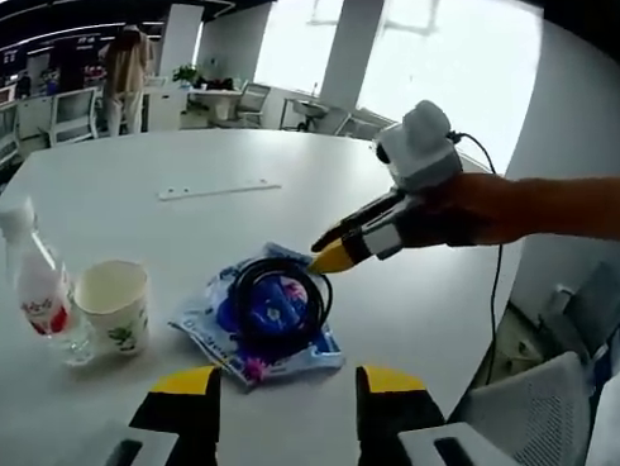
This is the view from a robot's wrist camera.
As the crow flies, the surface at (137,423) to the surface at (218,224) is 40.7 centimeters.
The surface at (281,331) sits 26.3 centimeters from the camera.
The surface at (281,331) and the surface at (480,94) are 265.8 centimeters apart.
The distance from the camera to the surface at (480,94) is 185.0 centimeters.
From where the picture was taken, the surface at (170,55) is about 412.7 centimeters away.
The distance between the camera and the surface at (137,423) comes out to 5.4 centimeters.
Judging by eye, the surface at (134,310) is 18.4 centimeters from the camera.
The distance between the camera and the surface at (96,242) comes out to 31.6 centimeters.
